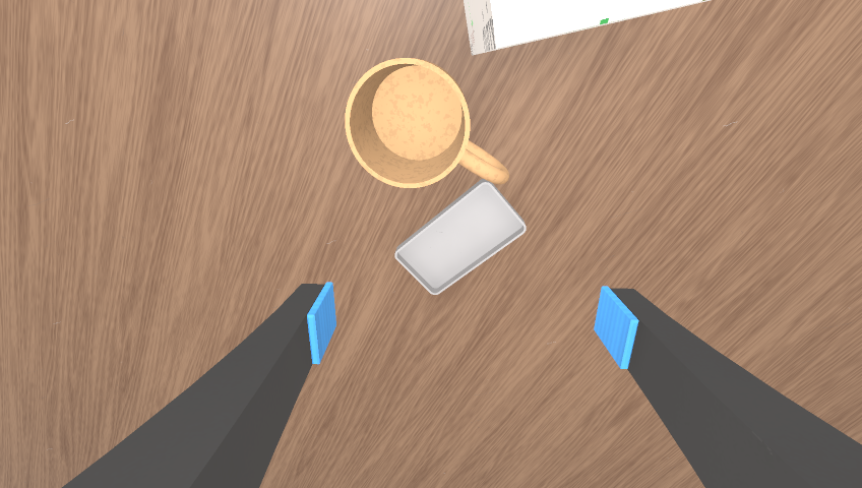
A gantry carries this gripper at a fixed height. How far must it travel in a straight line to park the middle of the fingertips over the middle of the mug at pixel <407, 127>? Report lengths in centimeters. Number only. 4.7
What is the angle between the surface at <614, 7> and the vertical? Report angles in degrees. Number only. 90
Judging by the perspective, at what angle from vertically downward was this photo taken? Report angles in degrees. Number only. 26
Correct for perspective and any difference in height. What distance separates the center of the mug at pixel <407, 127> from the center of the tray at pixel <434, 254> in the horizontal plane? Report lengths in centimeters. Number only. 10.2
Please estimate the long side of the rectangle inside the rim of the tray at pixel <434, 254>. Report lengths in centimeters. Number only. 9.5
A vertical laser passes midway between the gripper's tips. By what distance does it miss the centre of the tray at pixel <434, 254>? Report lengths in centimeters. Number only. 6.4
